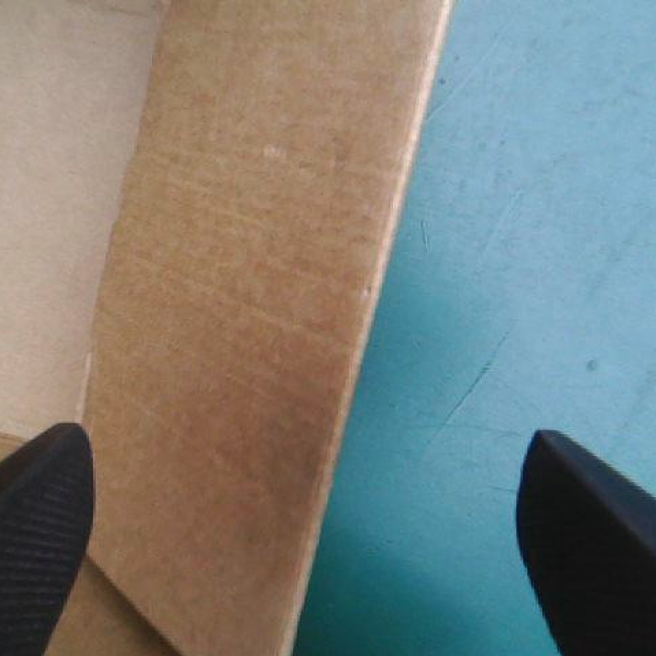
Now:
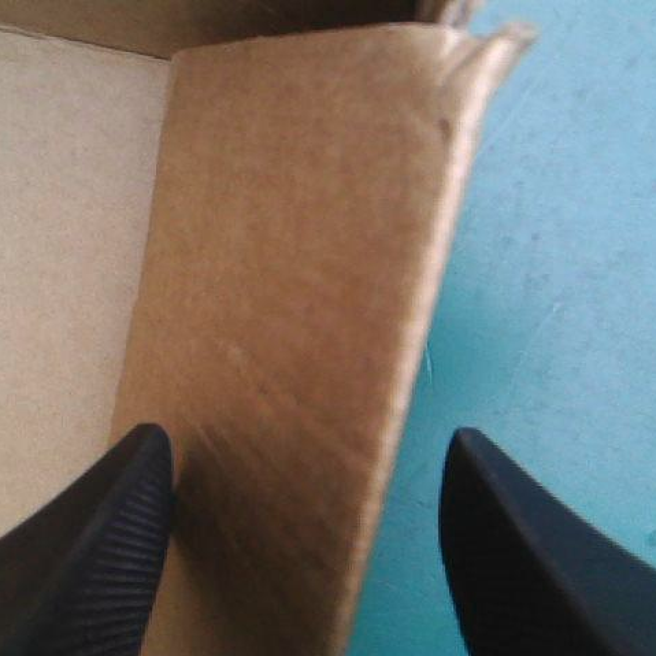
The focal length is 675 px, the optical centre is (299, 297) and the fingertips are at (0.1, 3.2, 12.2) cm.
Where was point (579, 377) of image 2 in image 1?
[536, 245]
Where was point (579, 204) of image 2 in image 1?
[533, 119]
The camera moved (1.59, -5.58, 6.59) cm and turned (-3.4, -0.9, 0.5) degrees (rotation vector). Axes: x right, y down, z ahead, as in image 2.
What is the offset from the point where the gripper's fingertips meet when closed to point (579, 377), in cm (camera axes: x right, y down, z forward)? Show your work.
Match in image 1: (536, 245)
Lens distortion: small
With the camera's turn undone = (536, 245) rotated by (3.4, 0.9, -0.5) degrees = (549, 202)
Shift in y = 202 - 377 = -175 px
Pixels from centre = 202 - 297 = -95 px
Depth = (focal length × move down - pixels from centre × move ahead) / shift = (675 × (-5.58) - (-95) × 6.59) / (-175) = (-3766.5 - (-626.05)) / (-175) = -3140.45 / (-175) = 17.9 cm
Right of the camera = (x - centre x) × depth / focal length = (579 - 299) × 17.9 / 675 = 7.4 cm
Down from the camera = (y - centre y) × depth / focal length = (377 - 297) × 17.9 / 675 = 2.1 cm
From the fingertips = (right, down, depth) - fingertips = (7.4, 2.1, 17.9) - (0.1, 3.2, 12.2) = (7.3, -1.1, 5.7) cm
Would the fingertips close on that exact spot? no
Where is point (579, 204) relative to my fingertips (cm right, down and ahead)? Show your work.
Match in image 1: (533, 119)
Lens distortion: small
With the camera's turn undone = (533, 119) rotated by (3.4, 0.9, -0.5) degrees = (547, 72)
Shift in y = 72 - 204 = -132 px
Pixels from centre = 72 - 297 = -225 px
Depth = (focal length × move down - pixels from centre × move ahead) / shift = (675 × (-5.58) - (-225) × 6.59) / (-132) = (-3766.5 - (-1482.75)) / (-132) = -2283.75 / (-132) = 17.3 cm
Right of the camera = (x - centre x) × depth / focal length = (579 - 299) × 17.3 / 675 = 7.2 cm
Down from the camera = (y - centre y) × depth / focal length = (204 - 297) × 17.3 / 675 = -2.4 cm
From the fingertips = (right, down, depth) - fingertips = (7.2, -2.4, 17.3) - (0.1, 3.2, 12.2) = (7.1, -5.6, 5.1) cm
Would the fingertips close on that exact spot? no
